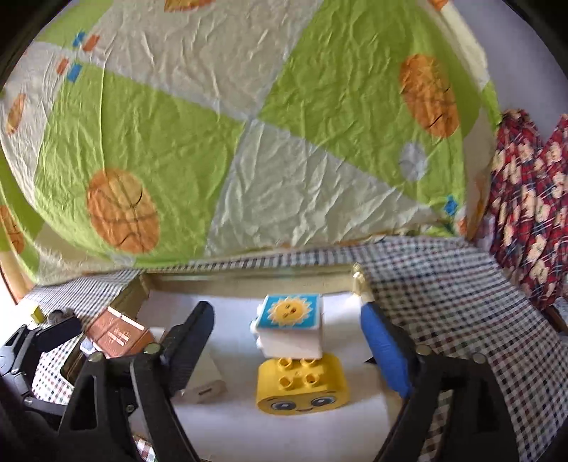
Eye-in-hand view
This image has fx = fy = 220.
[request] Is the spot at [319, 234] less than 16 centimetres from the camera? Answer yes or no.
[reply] No.
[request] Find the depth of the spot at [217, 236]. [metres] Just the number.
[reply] 0.319
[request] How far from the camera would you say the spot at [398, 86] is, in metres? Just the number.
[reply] 0.241
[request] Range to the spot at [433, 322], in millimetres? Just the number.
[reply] 185
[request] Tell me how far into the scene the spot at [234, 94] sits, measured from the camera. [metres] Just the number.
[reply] 0.235
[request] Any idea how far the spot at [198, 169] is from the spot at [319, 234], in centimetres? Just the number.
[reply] 20.3
